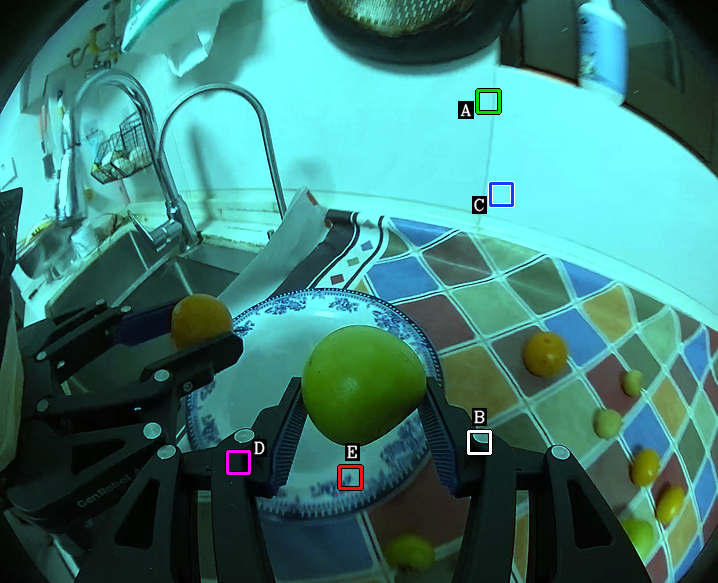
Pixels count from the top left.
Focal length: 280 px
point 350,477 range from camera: 16 cm
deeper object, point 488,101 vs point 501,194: point 501,194
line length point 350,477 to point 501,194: 32 cm
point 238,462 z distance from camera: 6 cm
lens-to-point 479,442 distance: 7 cm
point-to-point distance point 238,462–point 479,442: 7 cm
